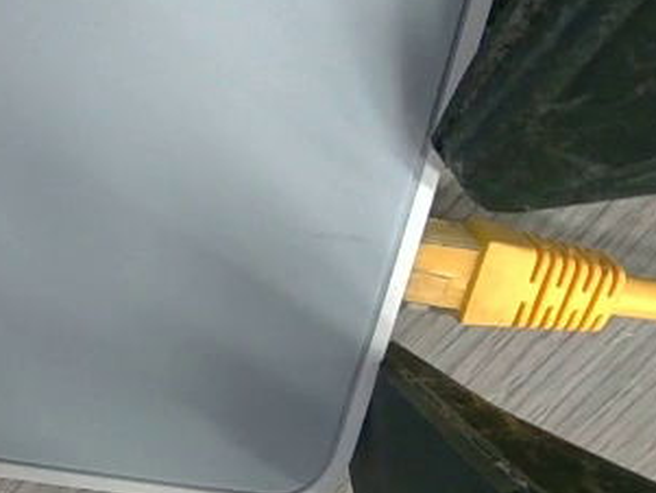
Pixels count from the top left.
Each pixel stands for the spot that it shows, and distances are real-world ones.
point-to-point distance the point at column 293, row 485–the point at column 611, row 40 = 0.074 m
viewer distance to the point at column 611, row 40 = 0.090 m
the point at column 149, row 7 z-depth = 0.104 m
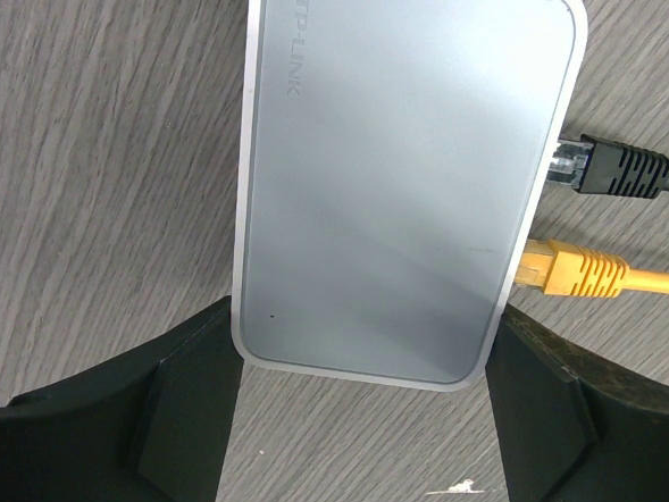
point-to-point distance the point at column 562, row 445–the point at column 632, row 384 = 0.016 m
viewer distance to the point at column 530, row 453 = 0.099 m
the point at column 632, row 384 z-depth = 0.077 m
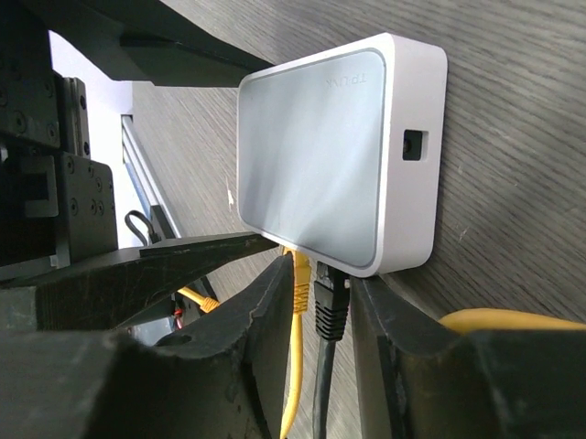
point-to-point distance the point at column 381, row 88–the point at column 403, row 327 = 0.060 m
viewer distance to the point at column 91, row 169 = 0.164 m
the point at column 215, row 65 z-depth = 0.163 m
